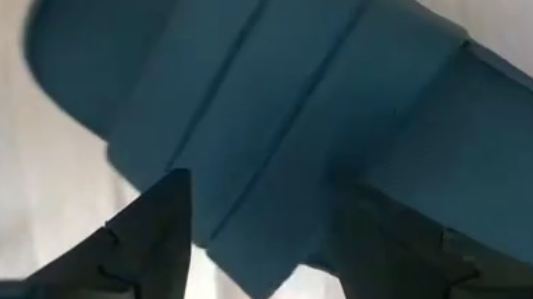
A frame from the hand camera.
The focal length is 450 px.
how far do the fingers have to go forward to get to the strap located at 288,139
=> The strap located at 288,139 is 1.4 cm ahead.
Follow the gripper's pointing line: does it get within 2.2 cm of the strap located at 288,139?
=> yes
